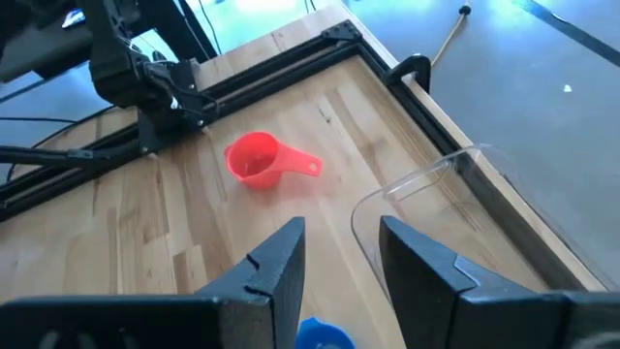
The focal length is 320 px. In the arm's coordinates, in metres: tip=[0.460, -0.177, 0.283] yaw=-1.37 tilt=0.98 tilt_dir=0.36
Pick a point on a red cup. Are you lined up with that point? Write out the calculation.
Red cup: at (257, 159)
Going straight down, the gripper lands at: (386, 339)
Error right in the picture ≈ -0.162 m
Error up in the picture ≈ 0.246 m
Picture right, in the arm's axes = (cos(yaw), sin(yaw)) = (cos(-1.37), sin(-1.37)) = (0.199, -0.980)
Picture up, in the arm's axes = (-sin(yaw), cos(yaw)) = (0.980, 0.199)
Move = error right * picture right + error up * picture up = -0.162 * (0.199, -0.980) + 0.246 * (0.980, 0.199) = (0.209, 0.208) m
Goal = tip + move = (0.460, -0.177) + (0.209, 0.208) = (0.669, 0.031) m
Distance to move = sqrt(0.209^2 + 0.208^2) = 0.295 m
Lined up (within 0.02 m)? 0.295 >= 0.02, so no
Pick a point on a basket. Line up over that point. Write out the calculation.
Basket: at (436, 209)
Going straight down, the gripper lands at: (386, 339)
Error right in the picture ≈ 0.081 m
Error up in the picture ≈ 0.145 m
Picture right, in the arm's axes = (cos(yaw), sin(yaw)) = (cos(-1.37), sin(-1.37)) = (0.199, -0.980)
Picture up, in the arm's axes = (-sin(yaw), cos(yaw)) = (0.980, 0.199)
Move = error right * picture right + error up * picture up = 0.081 * (0.199, -0.980) + 0.145 * (0.980, 0.199) = (0.158, -0.051) m
Goal = tip + move = (0.460, -0.177) + (0.158, -0.051) = (0.618, -0.228) m
Distance to move = sqrt(0.158^2 + (-0.051)^2) = 0.166 m
Lined up before the move (within 0.02 m)? 0.166 >= 0.02, so no
